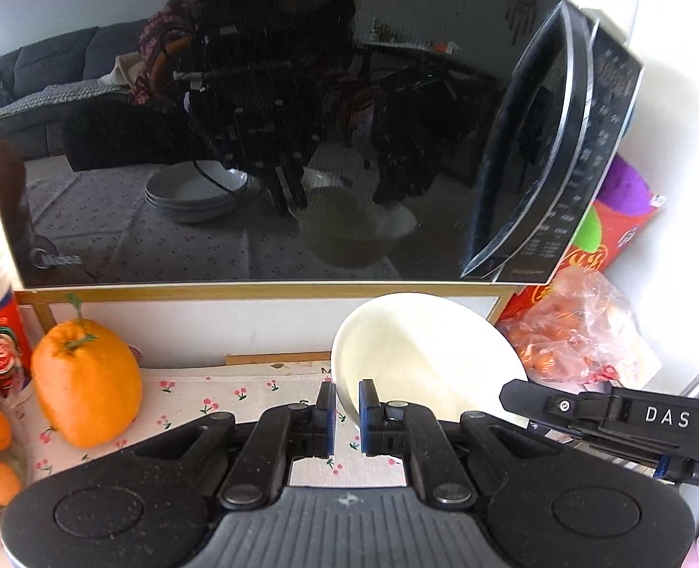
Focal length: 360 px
Question: Looking at this photo, would you say the surface at (x=421, y=411) is nearer to the camera than the large orange? (Y/N)
Answer: Y

Question: how far is the surface at (x=211, y=553) from the surface at (x=169, y=196) in real life
Answer: The distance is about 7 inches.

Question: Give a pixel on the cream bowl, and its distance along the optical axis in inches.
Answer: (x=426, y=356), 8 inches

